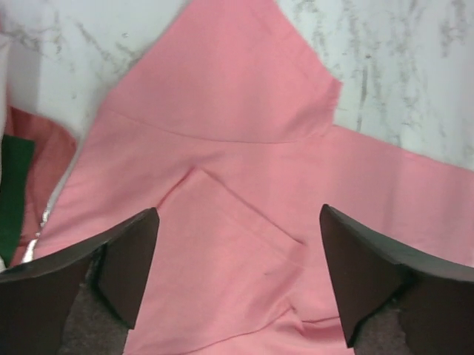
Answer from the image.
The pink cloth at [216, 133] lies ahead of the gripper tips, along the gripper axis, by 5in.
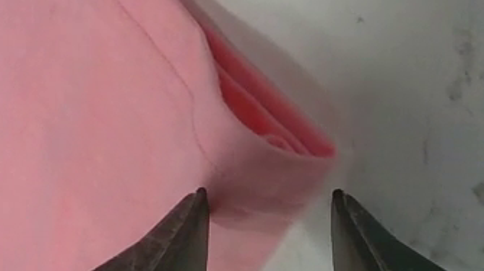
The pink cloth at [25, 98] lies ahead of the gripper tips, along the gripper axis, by 3in.
